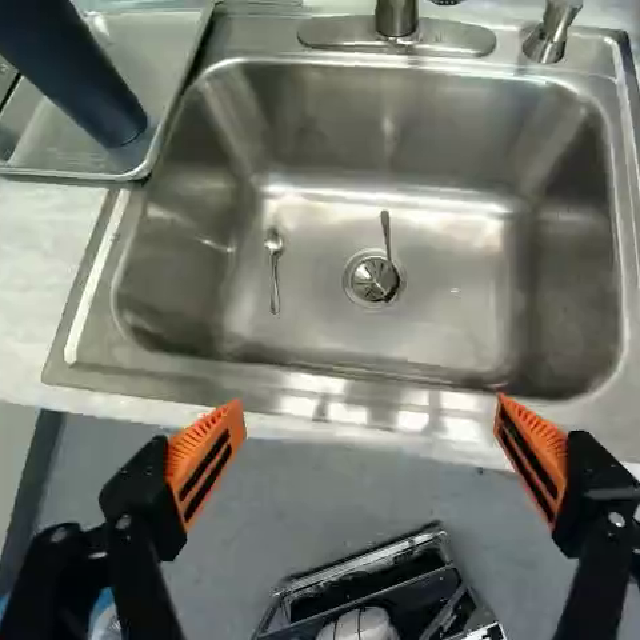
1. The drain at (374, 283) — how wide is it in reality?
Around 4.4 in, I'd say.
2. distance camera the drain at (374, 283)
Around 22.7 in.
